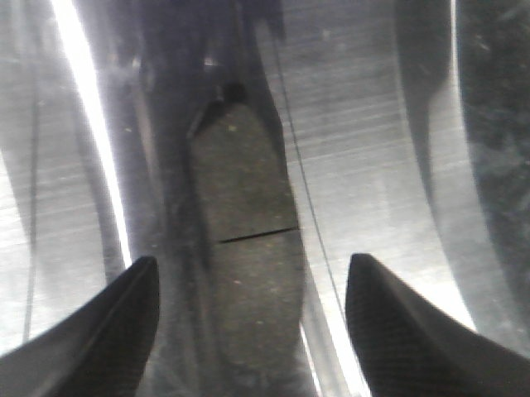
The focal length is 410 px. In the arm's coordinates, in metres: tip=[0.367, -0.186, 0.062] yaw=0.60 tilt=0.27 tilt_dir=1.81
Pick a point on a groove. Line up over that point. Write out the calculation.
Groove: at (257, 235)
Going straight down, the gripper lands at: (242, 241)
Error right in the picture ≈ 0.006 m
Error up in the picture ≈ 0.003 m
Picture right, in the arm's axes = (cos(yaw), sin(yaw)) = (cos(0.60), sin(0.60)) = (0.825, 0.565)
Picture up, in the arm's axes = (-sin(yaw), cos(yaw)) = (-0.565, 0.825)
Move = error right × picture right + error up × picture up = 0.006 × (0.825, 0.565) + 0.003 × (-0.565, 0.825) = (0.003, 0.006) m
New position = tip + move = (0.367, -0.186) + (0.003, 0.006) = (0.370, -0.180) m
Distance to move = √(0.003² + 0.006²) = 0.007 m
Lined up already (within 0.02 m)? 0.007 < 0.02, so yes
